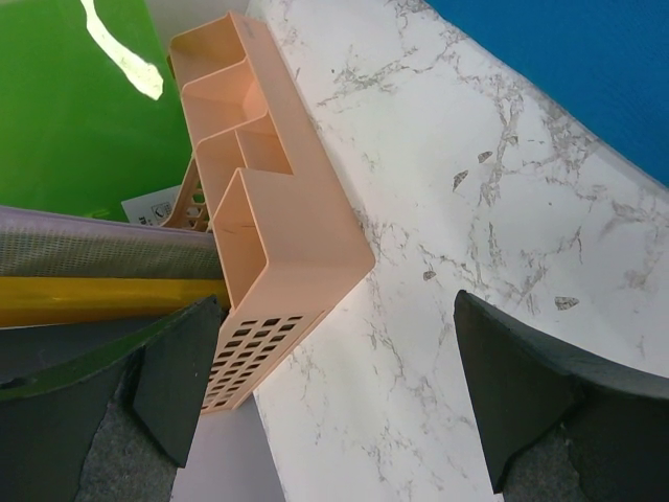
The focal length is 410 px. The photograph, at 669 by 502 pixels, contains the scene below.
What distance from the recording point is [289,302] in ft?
1.003

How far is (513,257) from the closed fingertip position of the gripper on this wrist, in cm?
11.7

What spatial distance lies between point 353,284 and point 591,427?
25.3 cm

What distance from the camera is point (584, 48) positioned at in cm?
18.5

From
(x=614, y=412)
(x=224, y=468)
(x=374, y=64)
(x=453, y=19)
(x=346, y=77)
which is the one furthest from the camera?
(x=224, y=468)

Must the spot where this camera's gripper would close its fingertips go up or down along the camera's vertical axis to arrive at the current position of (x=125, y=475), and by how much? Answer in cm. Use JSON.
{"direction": "down", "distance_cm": 2.7}

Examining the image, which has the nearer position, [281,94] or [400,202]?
[400,202]

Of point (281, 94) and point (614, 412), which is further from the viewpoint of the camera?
point (281, 94)

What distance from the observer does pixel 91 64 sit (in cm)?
37.5

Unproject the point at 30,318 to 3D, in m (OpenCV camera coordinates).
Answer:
(-0.183, 0.039, 0.239)

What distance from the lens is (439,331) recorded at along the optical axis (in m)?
0.255

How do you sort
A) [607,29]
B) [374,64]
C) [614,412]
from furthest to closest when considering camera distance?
1. [374,64]
2. [607,29]
3. [614,412]

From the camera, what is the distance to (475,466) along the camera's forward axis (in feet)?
0.769

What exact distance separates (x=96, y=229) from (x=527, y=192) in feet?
0.893

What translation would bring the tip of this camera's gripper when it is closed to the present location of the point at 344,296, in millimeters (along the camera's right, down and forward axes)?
(5, 17, 182)

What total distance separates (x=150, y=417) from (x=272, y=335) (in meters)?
0.263

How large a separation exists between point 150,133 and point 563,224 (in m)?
0.381

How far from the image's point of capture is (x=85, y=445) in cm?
7.0

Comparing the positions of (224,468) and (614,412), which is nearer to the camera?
(614,412)

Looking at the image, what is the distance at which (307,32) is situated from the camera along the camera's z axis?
38.3 cm

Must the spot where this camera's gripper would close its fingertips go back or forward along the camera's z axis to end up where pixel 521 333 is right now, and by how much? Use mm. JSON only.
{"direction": "back", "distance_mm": 47}

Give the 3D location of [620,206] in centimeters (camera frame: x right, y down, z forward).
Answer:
(12.3, -2.0, 17.7)

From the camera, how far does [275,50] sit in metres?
0.423

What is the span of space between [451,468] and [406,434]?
3.8 centimetres

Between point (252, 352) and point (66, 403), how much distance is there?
31.5 cm

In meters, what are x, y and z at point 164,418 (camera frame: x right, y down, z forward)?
(-0.044, 0.041, 0.101)

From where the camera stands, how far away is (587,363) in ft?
0.270
